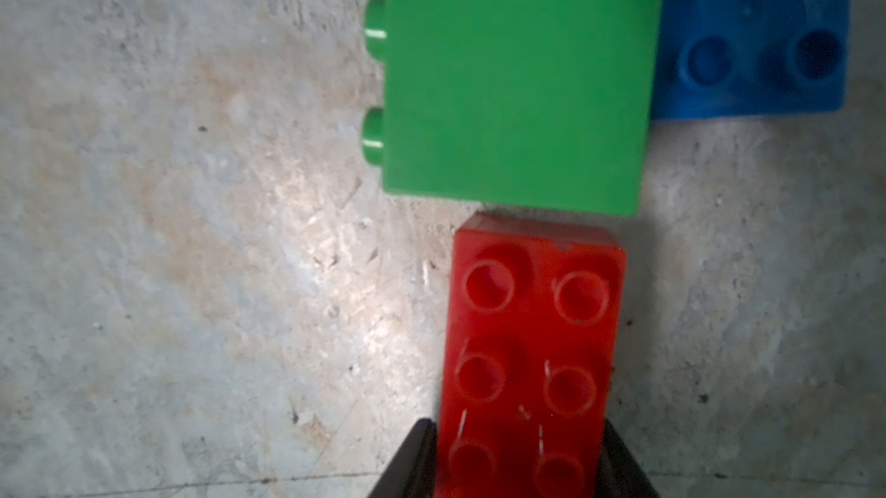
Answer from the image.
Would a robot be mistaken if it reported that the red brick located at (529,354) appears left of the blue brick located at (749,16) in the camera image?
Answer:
no
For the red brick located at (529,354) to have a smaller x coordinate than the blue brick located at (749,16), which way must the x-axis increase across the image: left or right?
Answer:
right
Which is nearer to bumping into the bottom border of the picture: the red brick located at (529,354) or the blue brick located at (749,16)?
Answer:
the red brick
